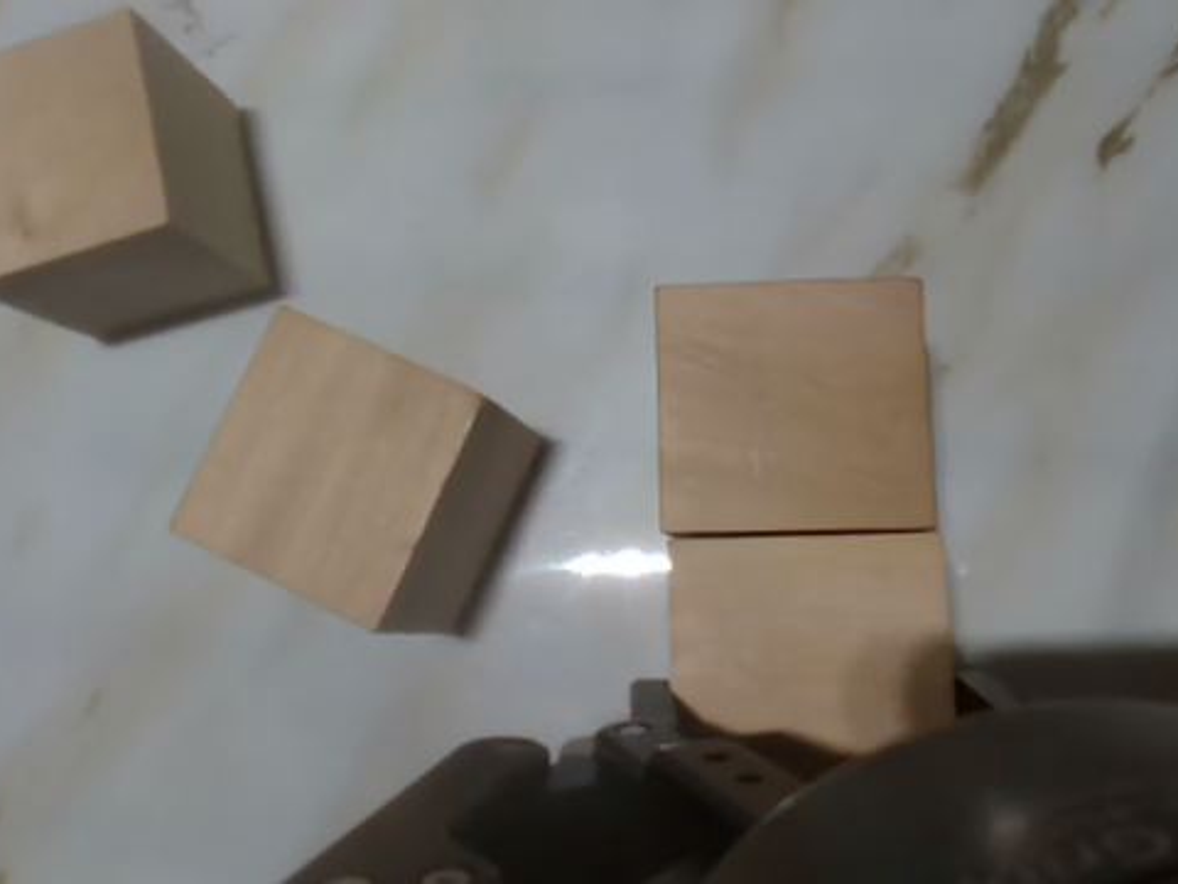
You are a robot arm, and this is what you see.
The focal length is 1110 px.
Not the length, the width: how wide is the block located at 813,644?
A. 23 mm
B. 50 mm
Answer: B. 50 mm
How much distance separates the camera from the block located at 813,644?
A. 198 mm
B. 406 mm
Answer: A. 198 mm
